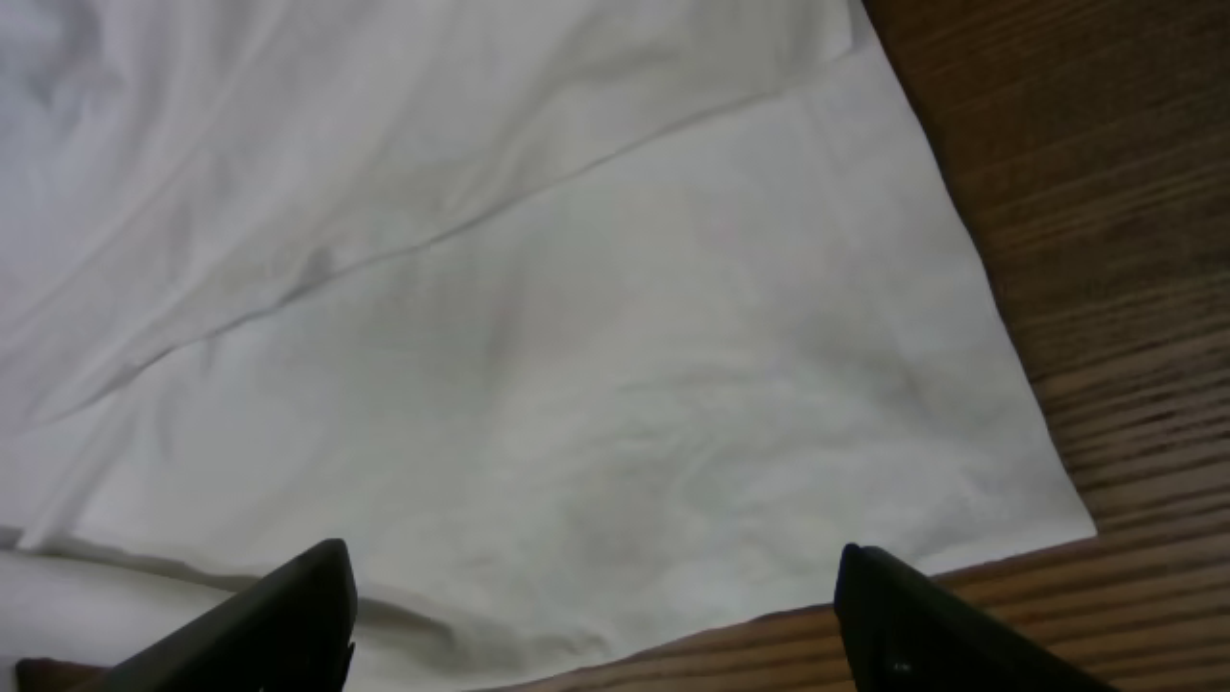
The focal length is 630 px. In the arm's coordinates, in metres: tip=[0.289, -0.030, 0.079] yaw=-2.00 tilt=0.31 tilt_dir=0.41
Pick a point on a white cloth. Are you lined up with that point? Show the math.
White cloth: at (656, 385)
Where the gripper would land: (683, 397)
Gap right in the picture ≈ -0.008 m
Gap up in the picture ≈ 0.003 m
Picture right, in the arm's axes = (cos(yaw), sin(yaw)) = (cos(-2.00), sin(-2.00)) = (-0.416, -0.909)
Picture up, in the arm's axes = (-sin(yaw), cos(yaw)) = (0.909, -0.416)
Move = gap right · picture right + gap up · picture up = -0.008 · (-0.416, -0.909) + 0.003 · (0.909, -0.416) = (0.006, 0.006) m
Target = tip + move = (0.289, -0.030) + (0.006, 0.006) = (0.295, -0.024) m
Length of the move = √(0.006² + 0.006²) = 0.008 m
Lined up (within 0.02 m)? 0.008 < 0.02, so yes
